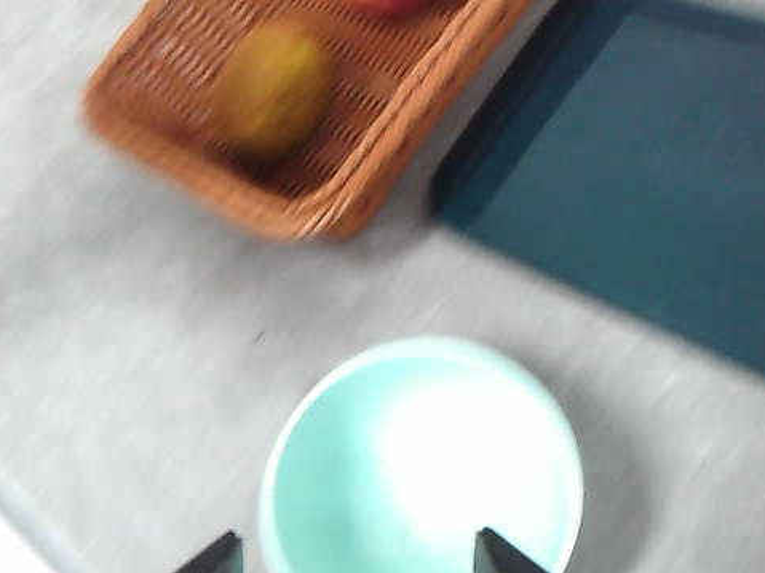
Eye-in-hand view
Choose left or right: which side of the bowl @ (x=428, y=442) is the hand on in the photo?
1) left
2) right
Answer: 1
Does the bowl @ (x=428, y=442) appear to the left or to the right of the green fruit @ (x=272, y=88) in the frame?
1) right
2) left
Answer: 1
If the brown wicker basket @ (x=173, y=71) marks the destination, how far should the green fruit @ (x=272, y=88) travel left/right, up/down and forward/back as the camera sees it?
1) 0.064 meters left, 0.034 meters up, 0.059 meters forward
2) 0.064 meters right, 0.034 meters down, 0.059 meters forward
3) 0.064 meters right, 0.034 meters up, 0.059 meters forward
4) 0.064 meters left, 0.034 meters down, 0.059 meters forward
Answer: 1
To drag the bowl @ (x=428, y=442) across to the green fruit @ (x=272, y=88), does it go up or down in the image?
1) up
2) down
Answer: 1
